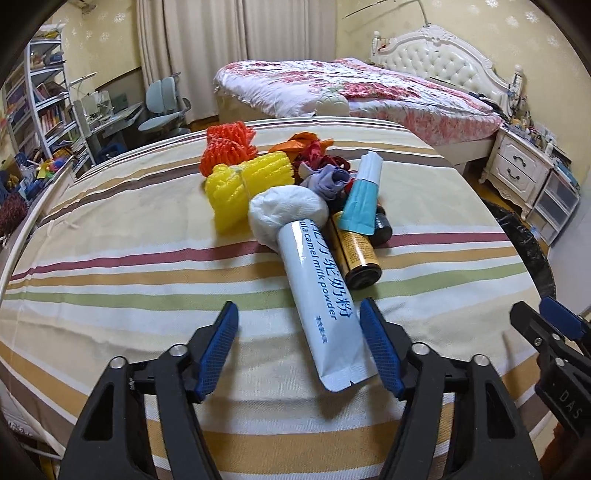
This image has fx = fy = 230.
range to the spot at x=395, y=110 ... 62 cm
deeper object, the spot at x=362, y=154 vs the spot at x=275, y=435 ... the spot at x=362, y=154
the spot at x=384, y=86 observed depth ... 68 cm
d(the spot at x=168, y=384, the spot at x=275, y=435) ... 6 cm
